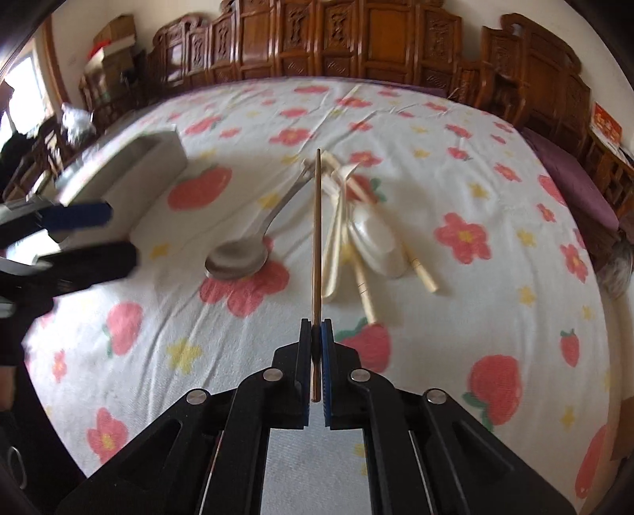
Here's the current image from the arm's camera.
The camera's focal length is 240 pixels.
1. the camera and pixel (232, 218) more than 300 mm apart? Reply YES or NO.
NO.
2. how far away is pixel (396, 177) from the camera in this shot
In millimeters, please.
226 mm.
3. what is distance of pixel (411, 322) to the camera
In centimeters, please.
14.2 cm.
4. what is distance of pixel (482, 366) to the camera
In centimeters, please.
12.0 cm.
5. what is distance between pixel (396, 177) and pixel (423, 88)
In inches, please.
38.3 in.
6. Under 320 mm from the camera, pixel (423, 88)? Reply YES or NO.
NO.
